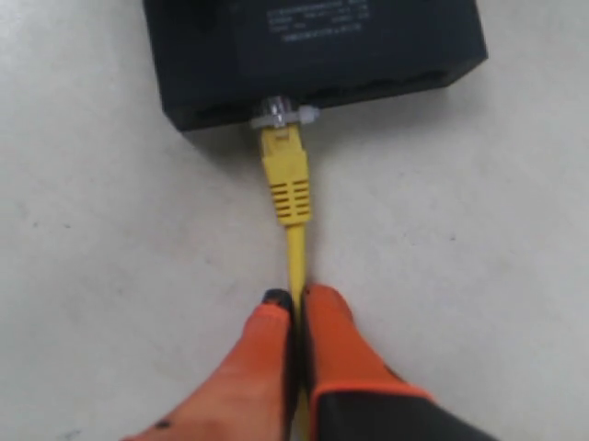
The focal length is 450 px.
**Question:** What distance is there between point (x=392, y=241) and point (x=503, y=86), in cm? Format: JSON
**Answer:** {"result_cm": 6.0}

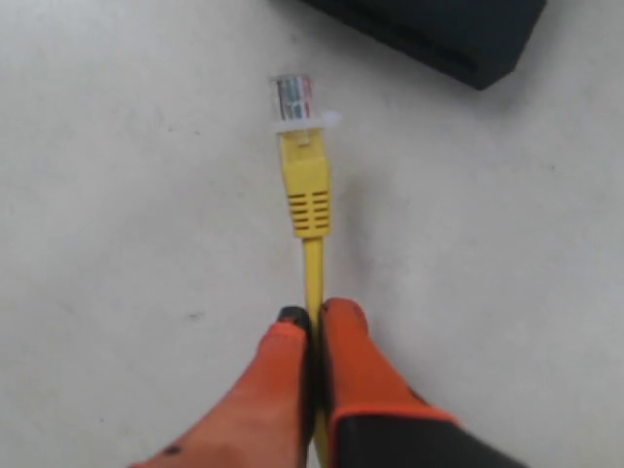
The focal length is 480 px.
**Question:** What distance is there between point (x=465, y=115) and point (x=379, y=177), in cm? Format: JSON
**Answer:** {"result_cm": 3.4}

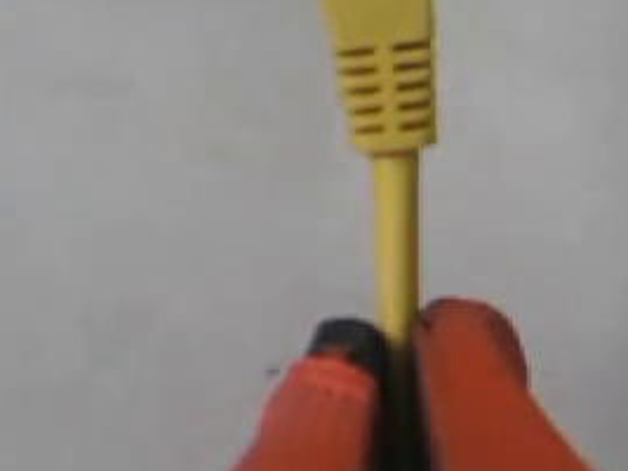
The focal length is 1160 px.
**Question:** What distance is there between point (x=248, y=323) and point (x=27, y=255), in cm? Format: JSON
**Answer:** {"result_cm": 3.6}

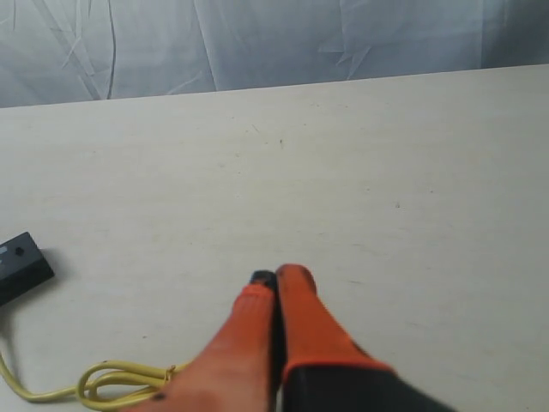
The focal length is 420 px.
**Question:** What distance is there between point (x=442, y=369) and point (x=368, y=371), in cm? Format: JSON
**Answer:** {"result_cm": 24.1}

